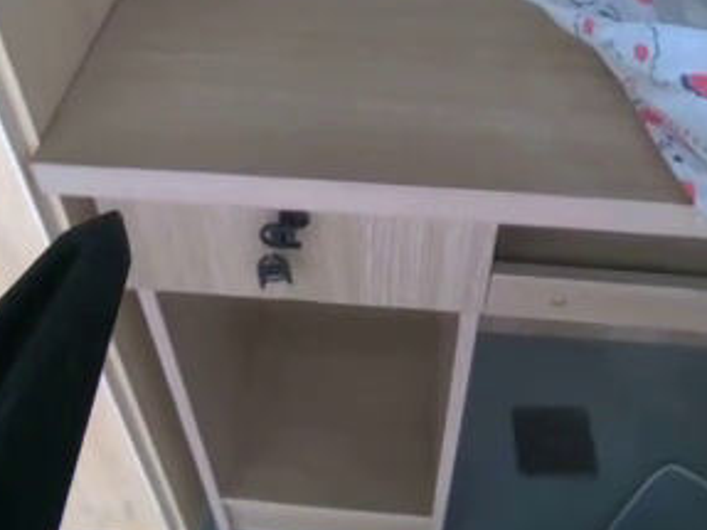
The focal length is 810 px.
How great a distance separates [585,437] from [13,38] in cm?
91.0

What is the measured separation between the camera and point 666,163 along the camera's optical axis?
0.544 meters

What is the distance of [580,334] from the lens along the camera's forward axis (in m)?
1.237

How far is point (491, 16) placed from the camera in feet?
2.146

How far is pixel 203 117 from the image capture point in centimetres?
56.9

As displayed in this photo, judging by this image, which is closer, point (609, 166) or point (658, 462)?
point (609, 166)

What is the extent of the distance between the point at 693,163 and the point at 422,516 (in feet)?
1.933

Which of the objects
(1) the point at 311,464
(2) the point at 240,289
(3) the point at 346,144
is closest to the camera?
(3) the point at 346,144

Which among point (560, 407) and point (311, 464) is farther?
point (560, 407)

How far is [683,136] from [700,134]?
16mm

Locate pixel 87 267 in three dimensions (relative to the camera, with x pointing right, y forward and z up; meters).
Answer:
(-0.038, 0.116, -0.001)

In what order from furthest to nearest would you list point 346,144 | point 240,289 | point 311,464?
point 311,464
point 240,289
point 346,144

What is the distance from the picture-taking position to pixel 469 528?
105.1 centimetres

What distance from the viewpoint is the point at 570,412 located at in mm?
1150

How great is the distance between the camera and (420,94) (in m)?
0.589

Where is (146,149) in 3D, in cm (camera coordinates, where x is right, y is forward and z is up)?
(-14.0, 54.6, 7.8)

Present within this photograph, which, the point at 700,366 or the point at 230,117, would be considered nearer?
the point at 230,117

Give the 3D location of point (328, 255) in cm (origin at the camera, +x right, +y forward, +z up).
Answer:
(-1.8, 59.8, 0.6)

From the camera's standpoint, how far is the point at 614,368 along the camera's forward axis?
1194mm

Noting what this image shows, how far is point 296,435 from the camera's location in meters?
1.014

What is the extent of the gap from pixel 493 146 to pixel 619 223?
98mm

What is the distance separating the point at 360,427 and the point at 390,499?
3.90 inches

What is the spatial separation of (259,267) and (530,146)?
209 mm
